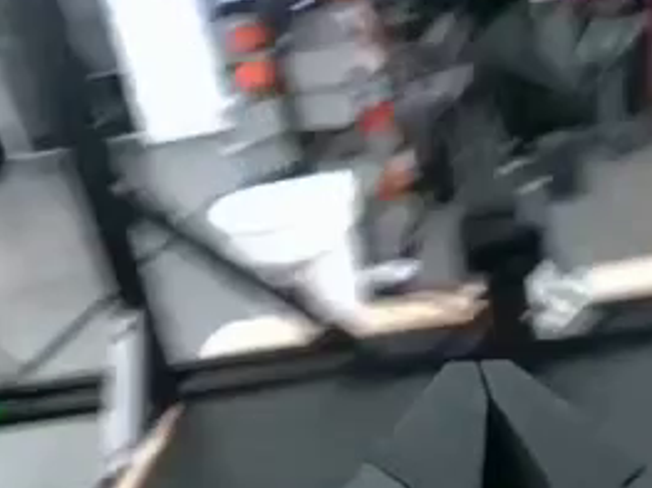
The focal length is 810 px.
From the camera's viewpoint, is the spot at (130,23) closer in than the spot at (534,73)? no
Tell me how much more distant the spot at (311,271) is than the spot at (526,40). approximately 84.4 in
what is distance of the spot at (502,28) to the camera approximately 19.7 in
